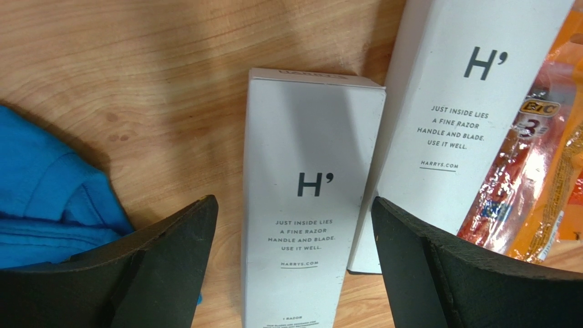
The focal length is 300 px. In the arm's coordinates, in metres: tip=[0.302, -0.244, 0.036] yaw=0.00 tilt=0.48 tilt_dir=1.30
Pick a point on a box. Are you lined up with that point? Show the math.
Box: at (314, 110)
Going straight down, the gripper lands at: (294, 204)
Gap right in the picture ≈ 0.007 m
Gap up in the picture ≈ 0.050 m
Picture right, in the arm's axes = (cos(yaw), sin(yaw)) = (cos(0.00), sin(0.00)) = (1.000, 0.000)
Picture up, in the arm's axes = (-sin(yaw), cos(yaw)) = (0.000, 1.000)
Move = gap right * picture right + gap up * picture up = 0.007 * (1.000, 0.000) + 0.050 * (0.000, 1.000) = (0.007, 0.050) m
Goal = tip + move = (0.302, -0.244) + (0.007, 0.050) = (0.309, -0.194) m
Distance to move = sqrt(0.007^2 + 0.050^2) = 0.050 m
Lined up (within 0.02 m)? 0.050 >= 0.02, so no
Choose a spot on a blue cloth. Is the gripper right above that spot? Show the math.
Blue cloth: at (63, 217)
Going straight down, the gripper lands at: (294, 204)
Gap right in the picture ≈ -0.122 m
Gap up in the picture ≈ -0.013 m
Picture right, in the arm's axes = (cos(yaw), sin(yaw)) = (cos(0.00), sin(0.00)) = (1.000, 0.000)
Picture up, in the arm's axes = (-sin(yaw), cos(yaw)) = (0.000, 1.000)
Move = gap right * picture right + gap up * picture up = -0.122 * (1.000, 0.000) + (-0.013) * (0.000, 1.000) = (-0.122, -0.013) m
Goal = tip + move = (0.302, -0.244) + (-0.122, -0.013) = (0.180, -0.257) m
Distance to move = sqrt((-0.122)^2 + (-0.013)^2) = 0.123 m
Lined up (within 0.02 m)? 0.123 >= 0.02, so no
